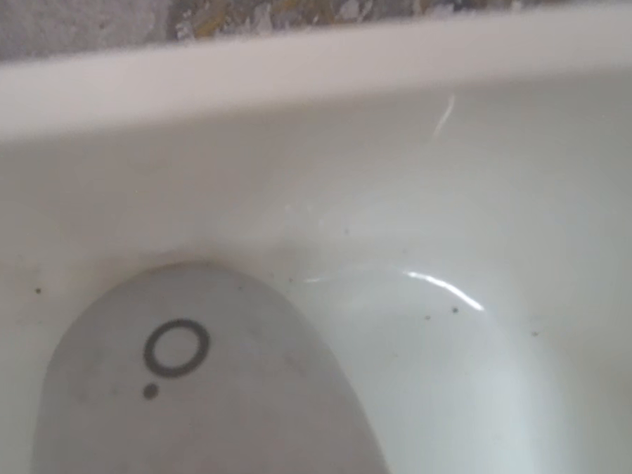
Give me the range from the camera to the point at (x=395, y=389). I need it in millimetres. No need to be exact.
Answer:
The point at (x=395, y=389) sits 103 mm from the camera.
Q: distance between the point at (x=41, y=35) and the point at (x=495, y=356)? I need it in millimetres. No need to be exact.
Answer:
The distance from the point at (x=41, y=35) to the point at (x=495, y=356) is 114 mm.
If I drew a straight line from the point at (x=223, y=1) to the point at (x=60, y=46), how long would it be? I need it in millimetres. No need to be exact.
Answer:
As the crow flies, the point at (x=223, y=1) to the point at (x=60, y=46) is 35 mm.
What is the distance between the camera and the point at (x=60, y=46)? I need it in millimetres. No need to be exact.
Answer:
Measured from the camera, the point at (x=60, y=46) is 94 mm away.
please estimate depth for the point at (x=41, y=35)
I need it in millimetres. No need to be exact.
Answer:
Measured from the camera, the point at (x=41, y=35) is 93 mm away.
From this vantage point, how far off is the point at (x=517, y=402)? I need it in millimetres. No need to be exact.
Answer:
The point at (x=517, y=402) sits 110 mm from the camera.
